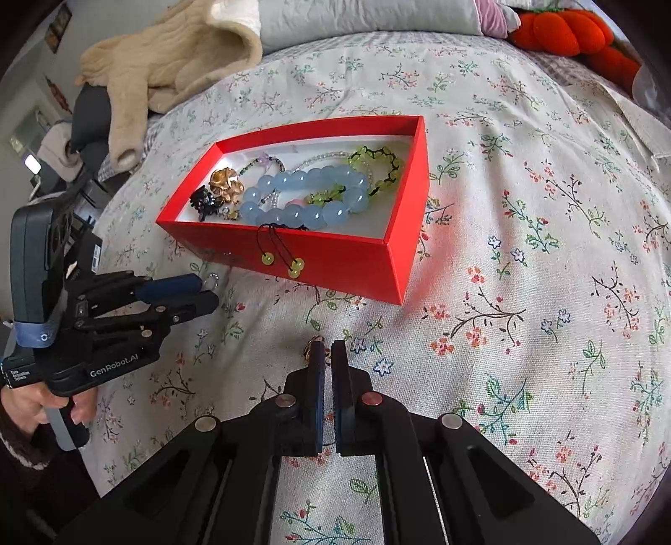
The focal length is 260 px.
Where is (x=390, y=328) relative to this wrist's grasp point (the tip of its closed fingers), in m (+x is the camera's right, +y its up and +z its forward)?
(0.031, 0.013, -0.001)

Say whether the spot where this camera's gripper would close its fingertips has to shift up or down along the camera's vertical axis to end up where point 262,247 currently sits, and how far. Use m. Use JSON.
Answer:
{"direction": "up", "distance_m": 0.053}

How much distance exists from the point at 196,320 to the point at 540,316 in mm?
228

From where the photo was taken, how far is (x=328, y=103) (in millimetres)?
293

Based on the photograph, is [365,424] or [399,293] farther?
[399,293]

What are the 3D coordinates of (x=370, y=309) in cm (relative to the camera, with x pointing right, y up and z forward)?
(2.3, -1.4, 13.6)

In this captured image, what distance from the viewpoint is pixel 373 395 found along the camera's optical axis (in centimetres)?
7.8

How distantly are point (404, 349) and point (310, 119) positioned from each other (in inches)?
11.22

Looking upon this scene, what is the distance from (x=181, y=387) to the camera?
0.505ft

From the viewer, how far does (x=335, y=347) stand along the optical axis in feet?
0.37

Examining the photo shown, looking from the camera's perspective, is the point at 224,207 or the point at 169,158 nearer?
the point at 224,207

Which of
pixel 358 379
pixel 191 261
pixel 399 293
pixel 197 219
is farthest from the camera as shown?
pixel 191 261

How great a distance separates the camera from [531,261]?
0.384ft

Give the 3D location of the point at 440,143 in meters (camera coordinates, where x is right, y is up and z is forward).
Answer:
(0.094, 0.117, 0.178)

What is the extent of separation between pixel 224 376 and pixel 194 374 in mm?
36

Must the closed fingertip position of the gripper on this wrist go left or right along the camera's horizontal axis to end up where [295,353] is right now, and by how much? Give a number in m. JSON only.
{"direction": "left", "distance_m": 0.019}

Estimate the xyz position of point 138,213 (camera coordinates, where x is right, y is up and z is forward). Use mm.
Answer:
(-288, 107, 304)

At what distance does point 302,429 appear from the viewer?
0.227 ft

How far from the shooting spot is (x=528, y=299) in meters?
0.11

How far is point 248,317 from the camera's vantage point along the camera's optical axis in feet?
0.51

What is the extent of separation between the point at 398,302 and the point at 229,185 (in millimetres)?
136

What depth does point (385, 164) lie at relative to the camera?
126 millimetres

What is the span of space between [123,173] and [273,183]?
89.1 centimetres

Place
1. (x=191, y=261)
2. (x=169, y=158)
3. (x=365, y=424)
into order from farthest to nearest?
(x=169, y=158) → (x=191, y=261) → (x=365, y=424)

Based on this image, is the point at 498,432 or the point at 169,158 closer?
the point at 498,432

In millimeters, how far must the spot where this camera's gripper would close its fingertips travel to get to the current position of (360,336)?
18

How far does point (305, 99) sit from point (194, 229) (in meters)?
0.30
